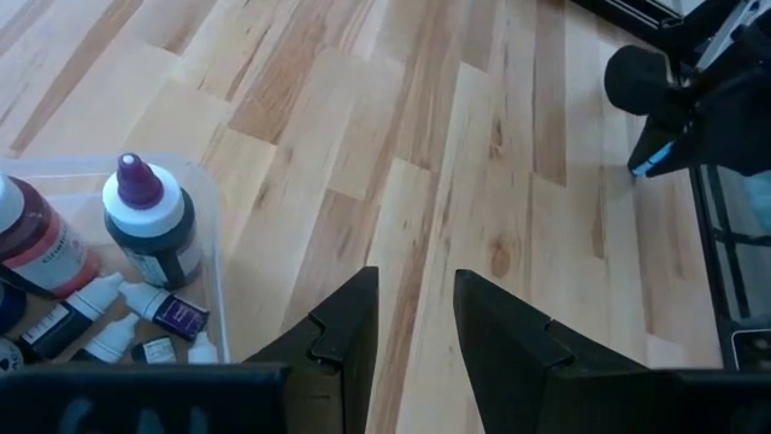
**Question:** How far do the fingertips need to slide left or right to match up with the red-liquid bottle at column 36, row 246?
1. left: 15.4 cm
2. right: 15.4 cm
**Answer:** 1

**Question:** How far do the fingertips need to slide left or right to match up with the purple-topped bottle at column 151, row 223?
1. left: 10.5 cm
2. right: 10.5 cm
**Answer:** 1

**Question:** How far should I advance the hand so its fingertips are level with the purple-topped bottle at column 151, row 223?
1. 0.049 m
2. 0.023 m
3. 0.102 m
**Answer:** 1

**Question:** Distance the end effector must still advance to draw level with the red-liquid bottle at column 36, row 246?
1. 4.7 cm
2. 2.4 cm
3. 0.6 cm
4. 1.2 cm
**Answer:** 1

